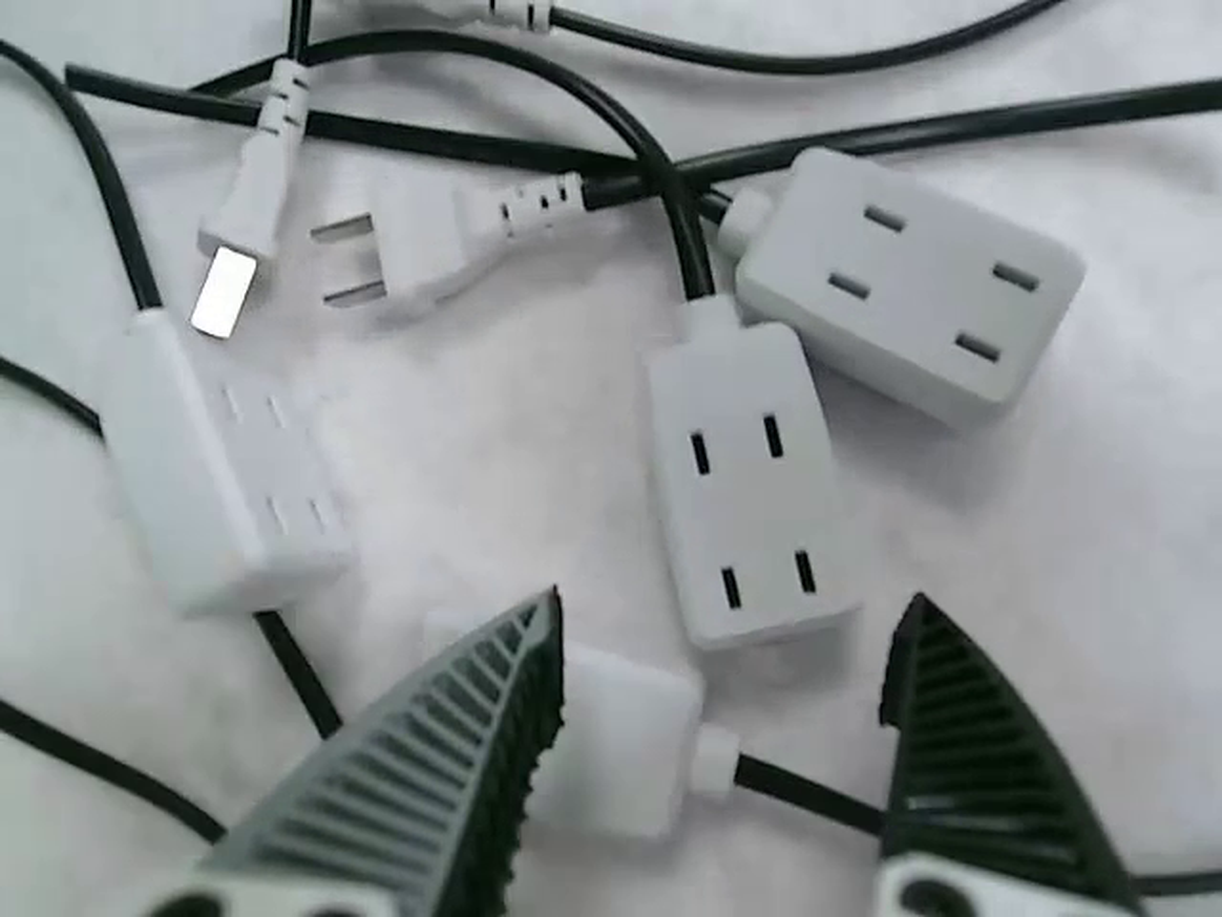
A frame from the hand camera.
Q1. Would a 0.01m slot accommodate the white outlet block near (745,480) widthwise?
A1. no

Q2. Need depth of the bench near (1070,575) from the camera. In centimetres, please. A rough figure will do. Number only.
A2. 14

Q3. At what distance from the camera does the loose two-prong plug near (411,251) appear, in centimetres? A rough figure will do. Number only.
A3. 14

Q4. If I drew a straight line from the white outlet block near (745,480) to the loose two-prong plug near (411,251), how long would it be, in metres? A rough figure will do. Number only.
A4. 0.07

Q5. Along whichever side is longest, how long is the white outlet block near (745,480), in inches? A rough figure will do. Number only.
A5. 2

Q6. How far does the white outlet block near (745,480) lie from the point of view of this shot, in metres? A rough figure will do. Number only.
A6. 0.14

